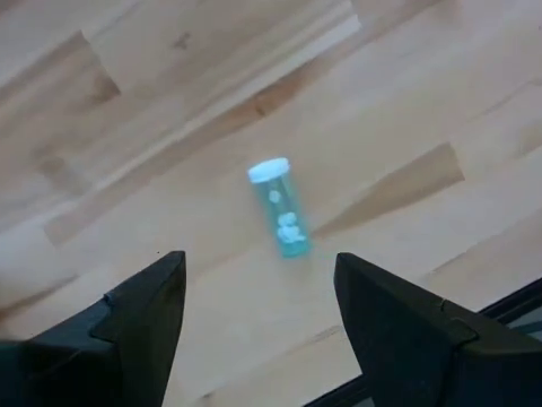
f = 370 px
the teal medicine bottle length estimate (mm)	69
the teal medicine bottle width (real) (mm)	23
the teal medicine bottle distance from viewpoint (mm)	238
